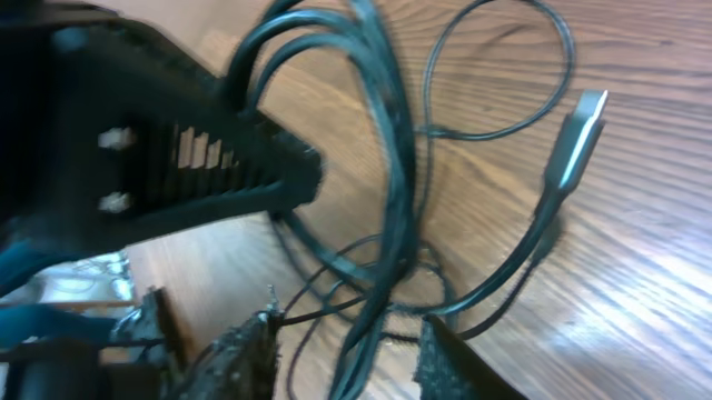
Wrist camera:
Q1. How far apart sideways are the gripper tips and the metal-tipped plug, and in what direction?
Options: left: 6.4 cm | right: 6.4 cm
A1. right: 6.4 cm

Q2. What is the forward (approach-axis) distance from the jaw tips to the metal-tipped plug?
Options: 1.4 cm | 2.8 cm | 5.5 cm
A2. 2.8 cm

